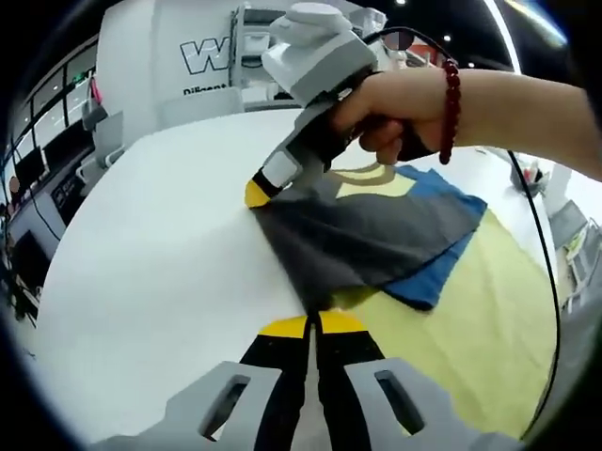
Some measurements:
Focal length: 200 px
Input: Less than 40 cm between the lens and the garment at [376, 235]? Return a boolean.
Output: true
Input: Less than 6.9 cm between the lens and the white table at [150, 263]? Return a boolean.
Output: false
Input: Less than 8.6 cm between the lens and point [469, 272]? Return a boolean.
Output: false
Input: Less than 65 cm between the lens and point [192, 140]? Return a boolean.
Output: true
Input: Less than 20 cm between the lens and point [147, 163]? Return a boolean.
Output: false
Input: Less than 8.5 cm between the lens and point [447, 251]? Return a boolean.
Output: false
